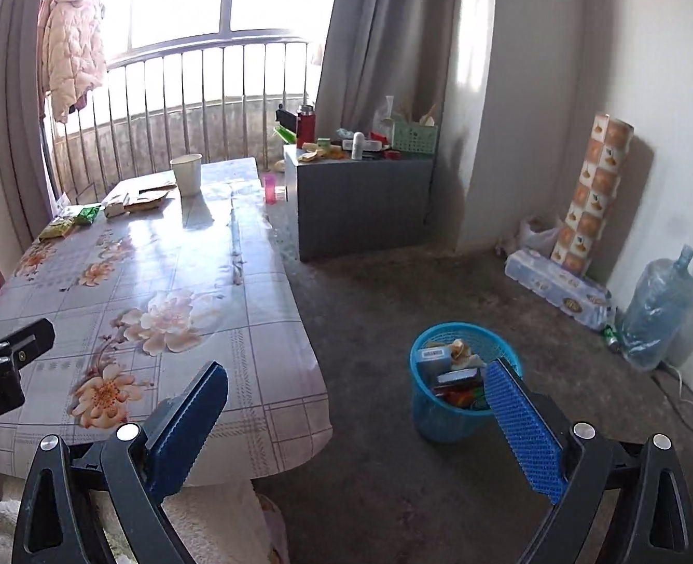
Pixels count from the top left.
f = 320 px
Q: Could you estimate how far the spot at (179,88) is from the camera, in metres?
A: The spot at (179,88) sits about 1.7 m away.
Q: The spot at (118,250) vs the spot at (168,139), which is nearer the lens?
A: The spot at (118,250), it seems.
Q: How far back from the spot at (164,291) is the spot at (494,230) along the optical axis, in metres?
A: About 1.0 m.
